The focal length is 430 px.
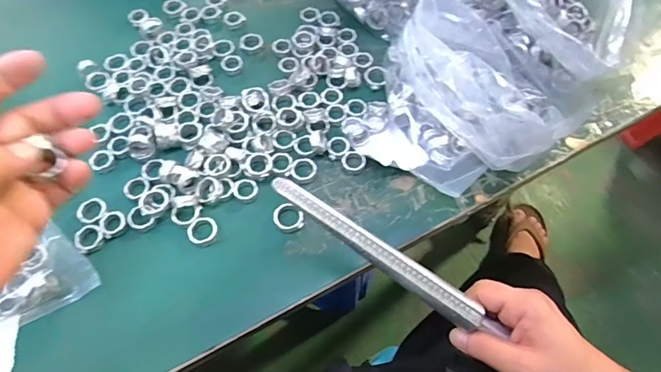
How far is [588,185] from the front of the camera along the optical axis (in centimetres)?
122.2

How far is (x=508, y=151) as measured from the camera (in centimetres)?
33.7

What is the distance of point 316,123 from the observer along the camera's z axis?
16.15 inches

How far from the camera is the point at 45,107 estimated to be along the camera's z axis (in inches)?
9.58

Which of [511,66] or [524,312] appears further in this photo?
[511,66]

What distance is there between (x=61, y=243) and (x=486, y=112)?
13.56 inches

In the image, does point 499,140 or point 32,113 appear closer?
point 32,113

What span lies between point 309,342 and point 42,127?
2.830 feet

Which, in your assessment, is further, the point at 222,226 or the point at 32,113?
the point at 222,226

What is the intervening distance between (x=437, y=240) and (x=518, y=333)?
31.81 inches

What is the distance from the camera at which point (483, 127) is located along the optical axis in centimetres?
33.1

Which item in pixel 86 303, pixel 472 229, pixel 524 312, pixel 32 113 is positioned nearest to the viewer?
pixel 32 113

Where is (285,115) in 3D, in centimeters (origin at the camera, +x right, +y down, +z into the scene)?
(-4.2, -6.6, 40.6)

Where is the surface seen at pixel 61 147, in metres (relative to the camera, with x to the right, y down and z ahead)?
(-0.150, -0.022, 0.242)

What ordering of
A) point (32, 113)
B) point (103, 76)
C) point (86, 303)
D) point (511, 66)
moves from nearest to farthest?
1. point (32, 113)
2. point (86, 303)
3. point (511, 66)
4. point (103, 76)

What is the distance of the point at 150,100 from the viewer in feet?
1.375

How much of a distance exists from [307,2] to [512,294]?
373 mm

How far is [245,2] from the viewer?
1.648 feet

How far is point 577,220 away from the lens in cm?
112.6

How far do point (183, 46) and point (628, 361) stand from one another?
3.996 ft

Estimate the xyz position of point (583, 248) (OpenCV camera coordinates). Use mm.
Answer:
(653, 161, 1121)

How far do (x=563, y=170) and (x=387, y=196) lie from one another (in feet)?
3.395

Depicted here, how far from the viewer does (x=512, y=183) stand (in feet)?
1.259
